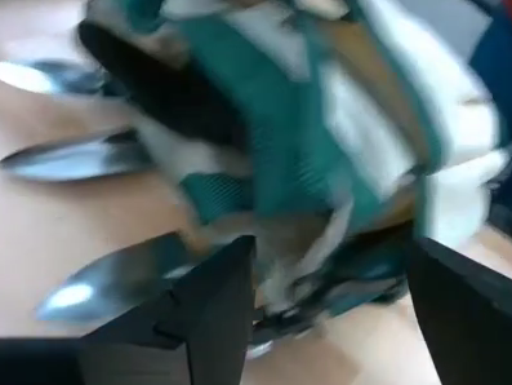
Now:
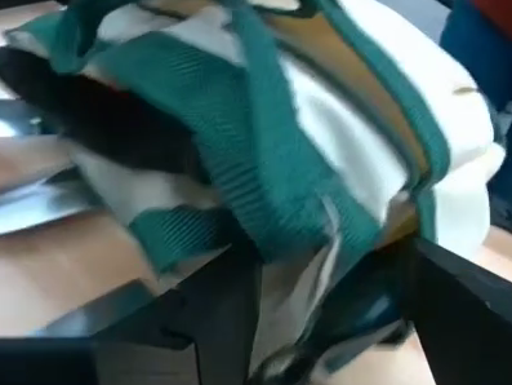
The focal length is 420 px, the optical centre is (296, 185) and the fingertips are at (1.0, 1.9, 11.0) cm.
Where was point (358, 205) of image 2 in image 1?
[367, 180]
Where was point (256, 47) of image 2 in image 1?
[306, 41]
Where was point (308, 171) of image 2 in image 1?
[331, 150]
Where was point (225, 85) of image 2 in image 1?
[276, 70]
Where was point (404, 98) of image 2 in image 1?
[419, 100]
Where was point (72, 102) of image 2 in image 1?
[140, 70]
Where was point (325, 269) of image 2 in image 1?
[331, 229]
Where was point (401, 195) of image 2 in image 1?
[406, 177]
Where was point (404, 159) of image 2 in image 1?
[412, 149]
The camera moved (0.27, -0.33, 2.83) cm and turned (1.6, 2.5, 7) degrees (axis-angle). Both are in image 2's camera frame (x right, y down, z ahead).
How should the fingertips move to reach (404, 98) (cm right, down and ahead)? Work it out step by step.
In image 1: (419, 100)
Lens distortion: small
With the camera's turn undone = (419, 100) rotated by (-1.6, -2.5, -7) degrees = (388, 100)
Parallax in x = 388 − 404 = -16 px
Pixels from centre = 388 − 296 = 92 px
Depth = (focal length × move right − pixels from centre × move ahead) / parallax = (420 × 0.27 − 92 × 2.83) / (-16) = (113.4 − 260.36) / (-16) = -146.96 / (-16) = 9.2 cm
Right of the camera = (x − centre x) × depth / focal length = (404 − 296) × 9.2 / 420 = 2.4 cm
Down from the camera = (y − centre y) × depth / focal length = (98 − 185) × 9.2 / 420 = -1.9 cm
Offset = (right, down, depth) − fingertips = (2.4, -1.9, 9.2) − (1.0, 1.9, 11.0) = (1.4, -3.8, -1.8) cm
Between the fingers? no
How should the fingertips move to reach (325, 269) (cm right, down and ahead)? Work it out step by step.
In image 1: (331, 229)
Lens distortion: small
With the camera's turn undone = (331, 229) rotated by (-1.6, -2.5, -7) degrees = (319, 237)
Parallax in y = 237 − 269 = -32 px
Pixels from centre = 237 − 185 = 52 px
Depth = (focal length × move down − pixels from centre × move ahead) / parallax = (420 × (-0.33) − 52 × 2.83) / (-32) = (-138.6 − 147.16) / (-32) = -285.76 / (-32) = 8.9 cm
Right of the camera = (x − centre x) × depth / focal length = (325 − 296) × 8.9 / 420 = 0.6 cm
Down from the camera = (y − centre y) × depth / focal length = (269 − 185) × 8.9 / 420 = 1.8 cm
Offset = (right, down, depth) − fingertips = (0.6, 1.8, 8.9) − (1.0, 1.9, 11.0) = (-0.4, -0.1, -2.1) cm
Between the fingers? yes
